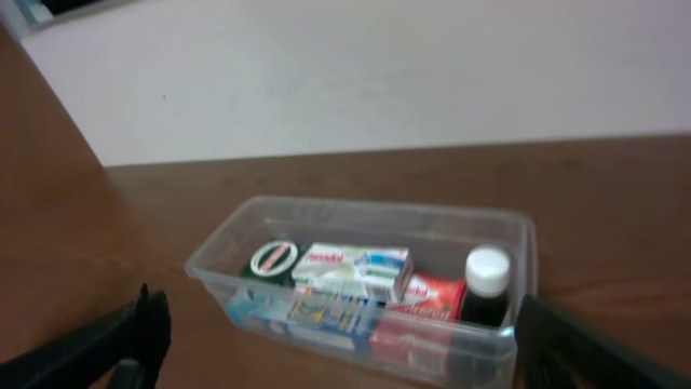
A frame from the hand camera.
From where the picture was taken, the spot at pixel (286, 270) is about 378 millimeters away.
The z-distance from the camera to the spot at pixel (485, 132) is 597 millimeters.
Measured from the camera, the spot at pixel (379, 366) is 319 millimeters away.
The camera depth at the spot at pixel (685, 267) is 336 millimeters.
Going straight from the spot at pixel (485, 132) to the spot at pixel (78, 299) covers 687 millimeters.
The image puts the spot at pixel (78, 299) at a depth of 507 millimeters.
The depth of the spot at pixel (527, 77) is 531 millimeters.
